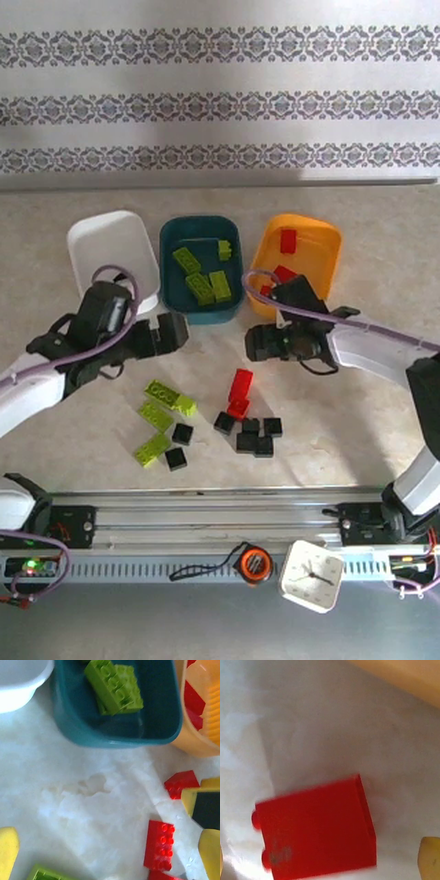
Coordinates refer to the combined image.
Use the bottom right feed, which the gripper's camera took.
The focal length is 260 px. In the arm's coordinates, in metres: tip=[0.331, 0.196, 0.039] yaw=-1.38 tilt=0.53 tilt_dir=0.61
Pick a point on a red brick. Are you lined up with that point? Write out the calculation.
Red brick: at (315, 829)
Going straight down, the gripper lands at: (320, 850)
Offset right in the image ≈ -0.001 m
Offset up in the image ≈ 0.008 m
Image right, in the arm's axes = (cos(yaw), sin(yaw)) = (cos(-1.38), sin(-1.38)) = (0.190, -0.982)
Image up, in the arm's axes = (-sin(yaw), cos(yaw)) = (0.982, 0.190)
Move = offset right × image right + offset up × image up = -0.001 × (0.190, -0.982) + 0.008 × (0.982, 0.190) = (0.008, 0.003) m
New position = tip + move = (0.331, 0.196) + (0.008, 0.003) = (0.339, 0.199) m
Distance to move = √(0.008² + 0.003²) = 0.009 m
Lined up (within 0.02 m)? 0.009 < 0.02, so yes
